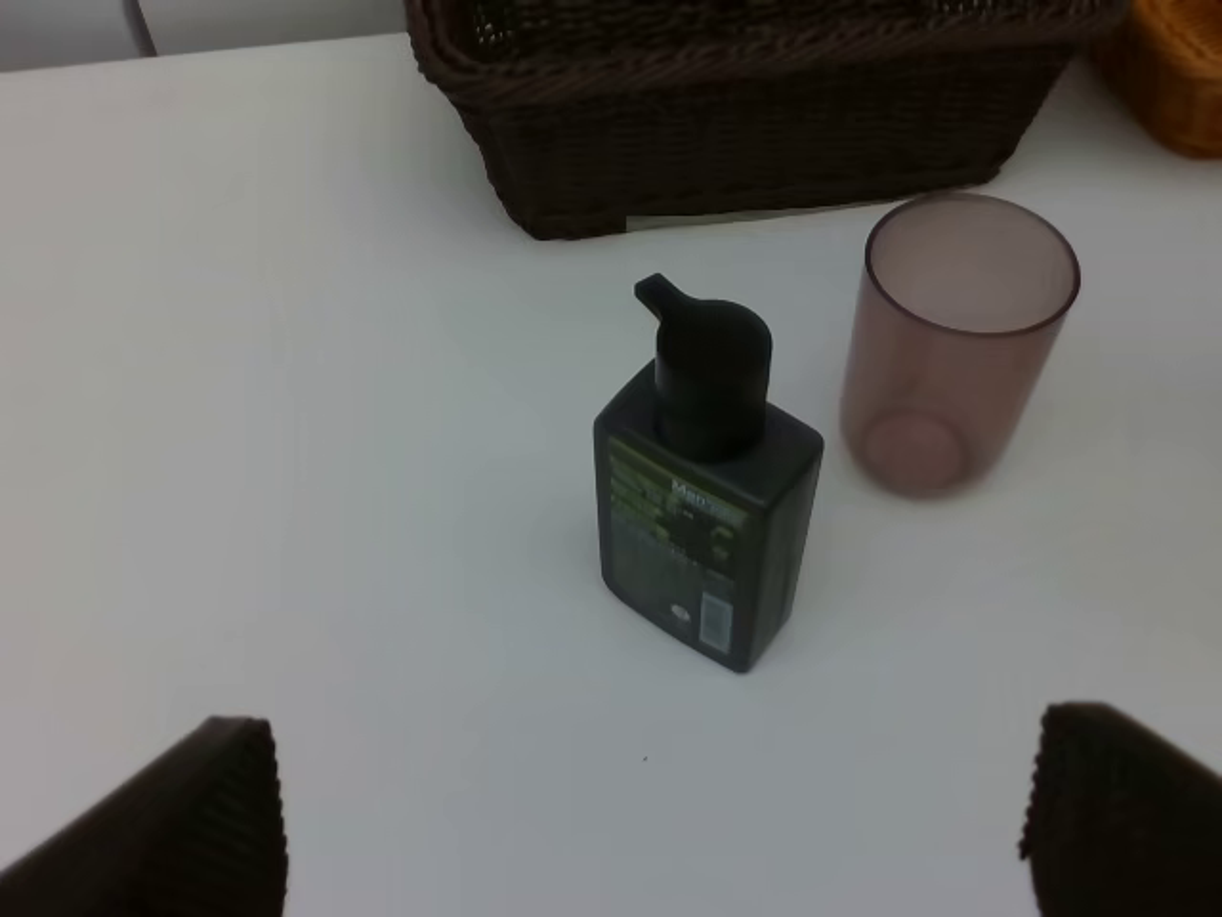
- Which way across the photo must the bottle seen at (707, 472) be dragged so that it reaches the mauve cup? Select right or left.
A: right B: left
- A: right
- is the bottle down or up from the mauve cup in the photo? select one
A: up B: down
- B: down
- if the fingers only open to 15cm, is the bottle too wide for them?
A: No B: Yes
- A: No
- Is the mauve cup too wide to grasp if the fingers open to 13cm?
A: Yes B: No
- B: No
